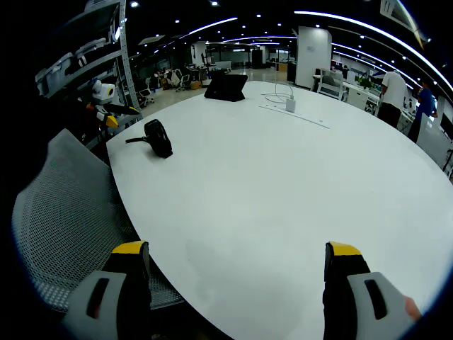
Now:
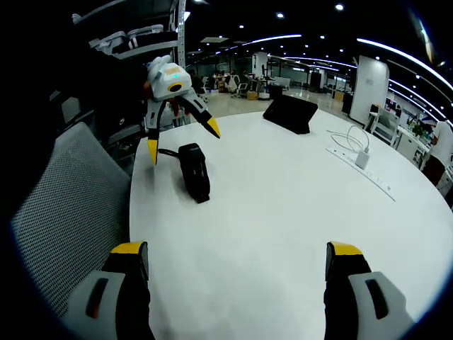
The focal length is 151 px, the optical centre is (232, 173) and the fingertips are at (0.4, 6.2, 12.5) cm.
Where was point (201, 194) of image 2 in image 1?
[167, 152]
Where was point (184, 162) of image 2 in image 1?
[150, 134]
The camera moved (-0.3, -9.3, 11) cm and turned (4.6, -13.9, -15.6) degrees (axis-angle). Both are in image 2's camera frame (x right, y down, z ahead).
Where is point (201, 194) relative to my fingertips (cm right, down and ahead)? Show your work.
Match in image 1: (167, 152)
Lens distortion: too large to triangulate
Depth: about 26.9 cm
Right of the camera = (x - centre x) * depth / focal length = (201 - 232) * 26.9 / 151 = -5.5 cm
Down from the camera = (y - centre y) * depth / focal length = (194 - 173) * 26.9 / 151 = 3.7 cm
From the fingertips = (right, down, depth) - fingertips = (-5.5, 3.7, 26.9) - (0.4, 6.2, 12.5) = (-5.9, -2.5, 14.4) cm
Between the fingers? no
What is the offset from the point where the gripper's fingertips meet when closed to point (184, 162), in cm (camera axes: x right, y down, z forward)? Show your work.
Match in image 1: (150, 134)
Lens distortion: too large to triangulate
Depth: about 25.4 cm
Right of the camera: about -8.5 cm
Down from the camera: about -2.0 cm
From the fingertips = (right, down, depth) - fingertips = (-8.5, -2.0, 25.4) - (0.4, 6.2, 12.5) = (-8.9, -8.2, 12.9) cm
Between the fingers? no
